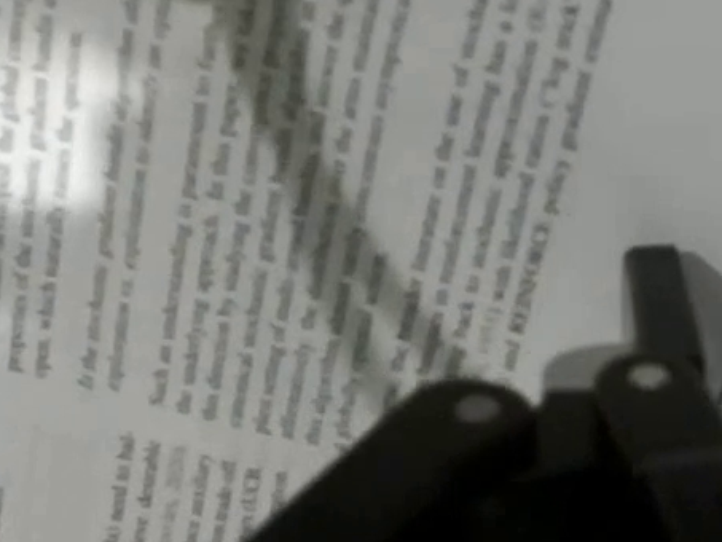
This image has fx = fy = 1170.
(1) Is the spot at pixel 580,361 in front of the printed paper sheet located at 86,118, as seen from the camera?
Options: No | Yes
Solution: Yes
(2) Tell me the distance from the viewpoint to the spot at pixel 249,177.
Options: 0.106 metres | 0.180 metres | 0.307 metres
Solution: 0.180 metres
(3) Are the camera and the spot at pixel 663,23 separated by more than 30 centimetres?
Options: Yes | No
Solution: No
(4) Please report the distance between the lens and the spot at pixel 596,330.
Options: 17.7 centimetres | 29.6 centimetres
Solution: 17.7 centimetres
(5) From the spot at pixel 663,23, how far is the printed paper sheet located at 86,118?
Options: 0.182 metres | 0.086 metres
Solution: 0.086 metres
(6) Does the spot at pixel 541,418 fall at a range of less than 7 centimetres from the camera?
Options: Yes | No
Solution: No
